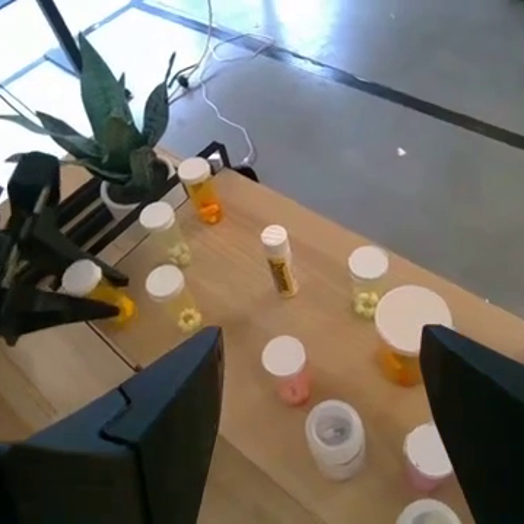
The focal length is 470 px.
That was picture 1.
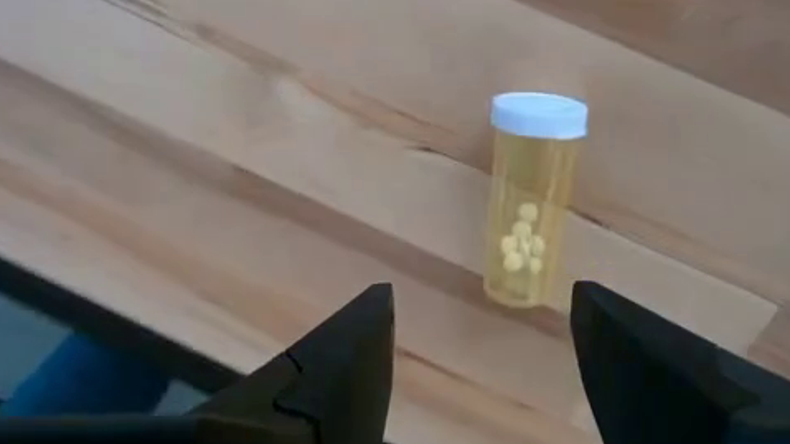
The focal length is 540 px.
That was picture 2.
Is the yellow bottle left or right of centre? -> right
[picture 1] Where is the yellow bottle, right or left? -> left
